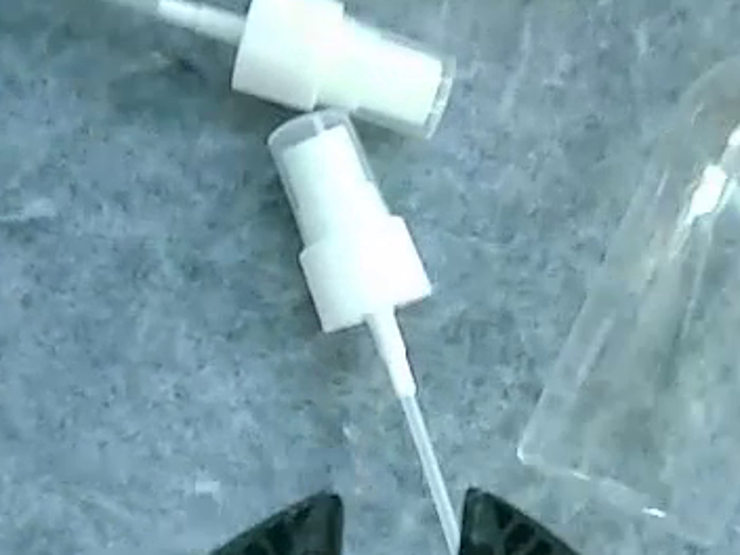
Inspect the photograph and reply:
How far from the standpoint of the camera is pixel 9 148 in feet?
0.640

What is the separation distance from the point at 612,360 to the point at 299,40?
92 mm

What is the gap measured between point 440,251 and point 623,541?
74 mm

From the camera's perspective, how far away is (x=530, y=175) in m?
0.204

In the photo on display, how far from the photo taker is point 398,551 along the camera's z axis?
19.3 cm

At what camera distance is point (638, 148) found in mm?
207

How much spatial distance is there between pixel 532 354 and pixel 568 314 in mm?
12

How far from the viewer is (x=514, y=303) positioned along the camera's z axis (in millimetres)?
201

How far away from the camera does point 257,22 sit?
7.07 inches

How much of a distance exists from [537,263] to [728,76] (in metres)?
0.061

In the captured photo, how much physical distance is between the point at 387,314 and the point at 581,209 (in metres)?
0.053

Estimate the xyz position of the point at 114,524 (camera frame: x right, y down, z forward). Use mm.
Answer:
(-51, 49, 189)

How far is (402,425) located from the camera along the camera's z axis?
0.643ft

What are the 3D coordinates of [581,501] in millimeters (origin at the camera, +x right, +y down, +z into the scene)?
(45, 48, 198)

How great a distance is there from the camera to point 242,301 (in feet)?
0.642

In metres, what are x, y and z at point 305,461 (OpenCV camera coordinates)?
(-0.013, 0.038, 0.194)

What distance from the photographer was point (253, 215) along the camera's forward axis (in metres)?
0.198

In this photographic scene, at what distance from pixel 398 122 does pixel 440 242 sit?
0.026 m
